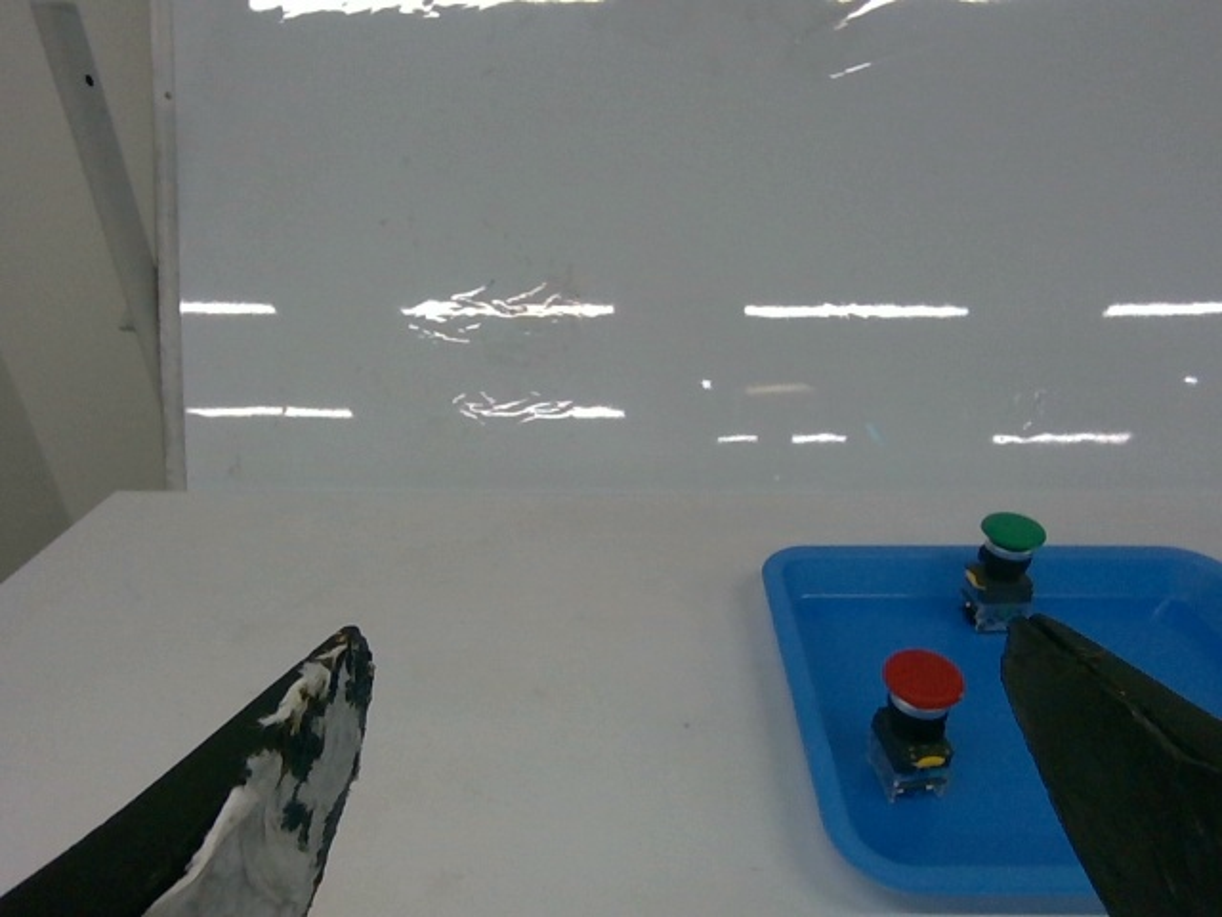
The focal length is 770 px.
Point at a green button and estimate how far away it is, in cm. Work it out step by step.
Position in the image: (1016, 533)
Opposite edges: (984, 532), (1045, 532)
Apparent span = 1045 - 984 = 61 px
Real span ≈ 3.8 cm
Distance = focal length · real span / apparent span = 770 · 3.8 / 61 = 48.0 cm
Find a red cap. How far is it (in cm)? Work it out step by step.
Position in the image: (919, 677)
Opposite edges: (884, 680), (963, 680)
Apparent span = 963 - 884 = 79 px
Real span ≈ 3.8 cm
Distance = focal length · real span / apparent span = 770 · 3.8 / 79 = 37.0 cm
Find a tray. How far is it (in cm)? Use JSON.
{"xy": [850, 606], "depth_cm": 53.8}
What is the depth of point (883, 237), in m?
0.674
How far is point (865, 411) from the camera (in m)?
0.696
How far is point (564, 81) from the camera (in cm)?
65.7
